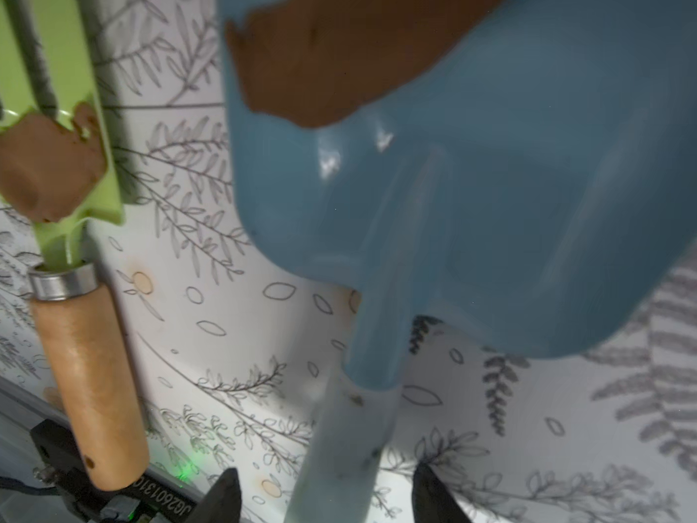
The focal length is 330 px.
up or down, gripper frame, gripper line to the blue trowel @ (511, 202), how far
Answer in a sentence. Moving 7.6 cm up aligns it.
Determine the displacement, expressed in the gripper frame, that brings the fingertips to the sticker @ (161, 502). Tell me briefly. Looks like 8.4 cm left, 7.5 cm down and 4.4 cm forward.
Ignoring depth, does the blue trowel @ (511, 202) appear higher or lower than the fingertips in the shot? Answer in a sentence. In the shot, the blue trowel @ (511, 202) appears higher than the fingertips.
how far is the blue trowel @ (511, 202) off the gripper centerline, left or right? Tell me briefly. Maybe 3.2 cm right.
